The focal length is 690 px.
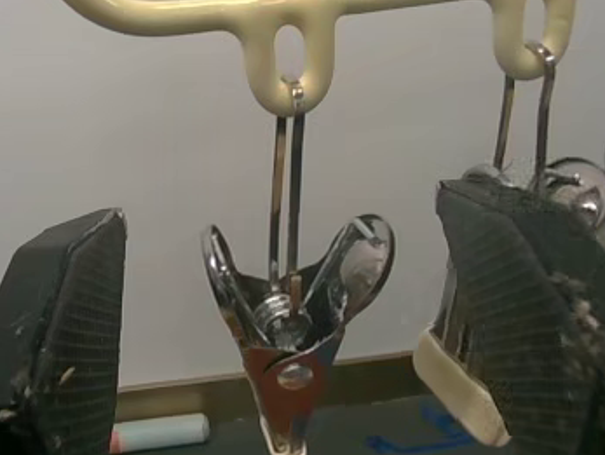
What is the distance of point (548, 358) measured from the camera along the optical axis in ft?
0.25

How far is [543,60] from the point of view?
18.1cm

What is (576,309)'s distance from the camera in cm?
7.1

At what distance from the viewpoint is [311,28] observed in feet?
0.48

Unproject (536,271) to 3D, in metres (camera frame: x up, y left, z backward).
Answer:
(-0.005, -0.025, -0.078)

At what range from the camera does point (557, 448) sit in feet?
0.25

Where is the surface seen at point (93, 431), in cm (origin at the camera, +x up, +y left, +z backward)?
(-2.4, 2.4, -7.8)

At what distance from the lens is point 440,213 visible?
11.8cm

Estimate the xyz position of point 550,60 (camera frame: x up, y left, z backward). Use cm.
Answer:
(4.4, -6.5, -18.3)

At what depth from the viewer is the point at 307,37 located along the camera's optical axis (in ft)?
0.49

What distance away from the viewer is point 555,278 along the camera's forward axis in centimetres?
7.5

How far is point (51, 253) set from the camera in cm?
8.0
